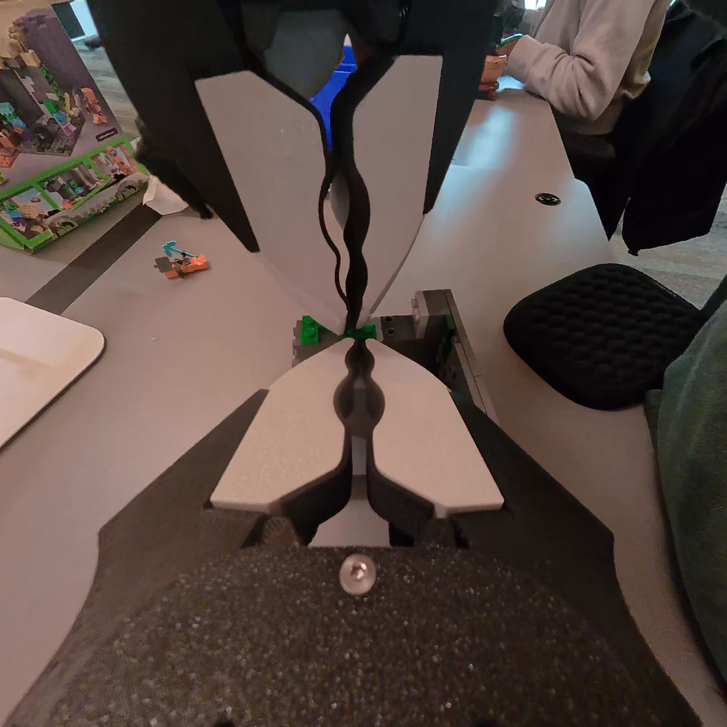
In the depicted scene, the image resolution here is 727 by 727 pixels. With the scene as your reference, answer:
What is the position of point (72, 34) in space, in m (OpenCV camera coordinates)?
(-1.206, -1.363, 1.264)

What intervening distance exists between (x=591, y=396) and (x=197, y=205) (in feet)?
0.943

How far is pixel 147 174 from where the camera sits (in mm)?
442

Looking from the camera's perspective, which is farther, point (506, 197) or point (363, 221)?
point (506, 197)

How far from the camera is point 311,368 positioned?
10.5cm

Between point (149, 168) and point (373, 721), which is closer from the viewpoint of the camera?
point (373, 721)

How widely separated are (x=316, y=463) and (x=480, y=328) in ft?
0.872

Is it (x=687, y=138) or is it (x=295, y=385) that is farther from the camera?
(x=687, y=138)

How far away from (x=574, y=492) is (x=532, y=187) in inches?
17.46

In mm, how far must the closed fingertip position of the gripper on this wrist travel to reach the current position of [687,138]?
1013

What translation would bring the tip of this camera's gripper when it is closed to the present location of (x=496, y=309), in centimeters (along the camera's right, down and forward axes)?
(13.9, -4.6, 17.0)

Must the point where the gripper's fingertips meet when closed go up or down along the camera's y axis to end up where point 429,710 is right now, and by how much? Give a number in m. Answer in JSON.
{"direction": "down", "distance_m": 0.051}

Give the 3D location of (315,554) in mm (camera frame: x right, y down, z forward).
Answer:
(-8, 32, 51)

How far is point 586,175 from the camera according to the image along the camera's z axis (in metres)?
0.738

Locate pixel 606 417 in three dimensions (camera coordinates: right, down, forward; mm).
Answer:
(196, 44, 247)

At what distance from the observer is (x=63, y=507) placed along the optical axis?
0.204m

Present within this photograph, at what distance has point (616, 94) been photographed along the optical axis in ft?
2.334

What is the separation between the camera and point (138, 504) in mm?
62

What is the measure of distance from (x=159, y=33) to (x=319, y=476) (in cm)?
9.7

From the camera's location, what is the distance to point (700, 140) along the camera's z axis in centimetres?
66.8

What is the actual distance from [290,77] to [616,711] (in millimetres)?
141

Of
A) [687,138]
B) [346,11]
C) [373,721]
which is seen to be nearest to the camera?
[373,721]

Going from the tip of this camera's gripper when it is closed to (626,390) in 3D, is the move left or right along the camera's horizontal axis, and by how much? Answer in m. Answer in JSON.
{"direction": "right", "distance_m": 0.209}

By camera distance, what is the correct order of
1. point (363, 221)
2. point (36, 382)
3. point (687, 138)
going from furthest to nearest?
point (687, 138), point (36, 382), point (363, 221)

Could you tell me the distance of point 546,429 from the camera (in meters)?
0.240

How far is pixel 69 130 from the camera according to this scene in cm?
35.4

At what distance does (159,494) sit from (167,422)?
8.25 inches
